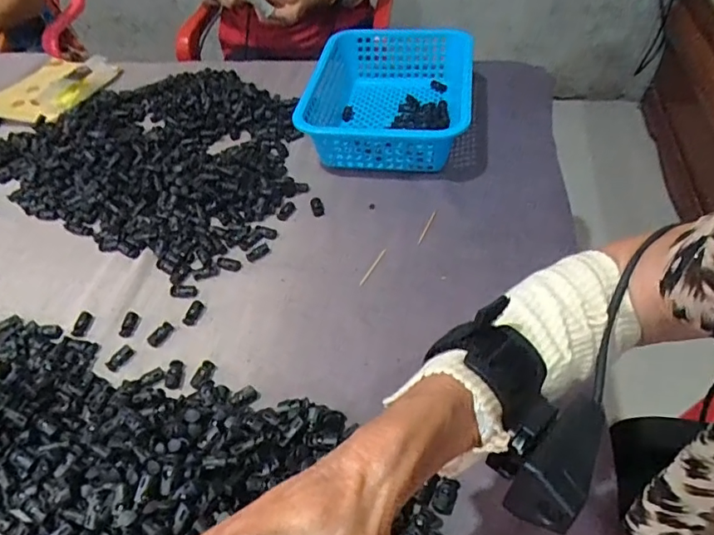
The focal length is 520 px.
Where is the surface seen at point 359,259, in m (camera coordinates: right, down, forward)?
(0.003, -0.009, 0.591)

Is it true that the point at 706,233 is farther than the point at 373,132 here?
No

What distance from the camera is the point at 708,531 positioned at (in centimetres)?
31.5

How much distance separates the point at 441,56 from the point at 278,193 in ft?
1.197

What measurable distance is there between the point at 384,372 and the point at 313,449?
0.359 feet

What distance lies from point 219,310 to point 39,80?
0.676 meters

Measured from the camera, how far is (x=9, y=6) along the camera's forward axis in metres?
1.142

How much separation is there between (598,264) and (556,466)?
0.414ft

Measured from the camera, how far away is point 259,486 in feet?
1.208

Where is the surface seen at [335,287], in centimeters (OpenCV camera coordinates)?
(-2.3, 2.1, 56.8)

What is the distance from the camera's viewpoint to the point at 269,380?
0.488 m

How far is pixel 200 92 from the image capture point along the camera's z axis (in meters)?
0.828

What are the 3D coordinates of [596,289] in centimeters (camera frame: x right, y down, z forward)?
(13.5, 1.2, 29.5)

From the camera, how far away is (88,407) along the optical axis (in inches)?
18.74

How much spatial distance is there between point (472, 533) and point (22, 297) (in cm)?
53.0

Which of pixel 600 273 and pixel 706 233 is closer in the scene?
pixel 706 233

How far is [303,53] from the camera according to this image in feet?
3.662

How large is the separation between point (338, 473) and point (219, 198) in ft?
1.673

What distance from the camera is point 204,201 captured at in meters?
0.659

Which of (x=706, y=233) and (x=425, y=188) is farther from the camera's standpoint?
(x=425, y=188)

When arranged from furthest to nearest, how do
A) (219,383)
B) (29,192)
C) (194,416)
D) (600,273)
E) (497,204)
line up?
(29,192)
(497,204)
(219,383)
(194,416)
(600,273)

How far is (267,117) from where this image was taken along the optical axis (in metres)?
0.792

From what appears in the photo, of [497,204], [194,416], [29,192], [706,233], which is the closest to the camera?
[706,233]
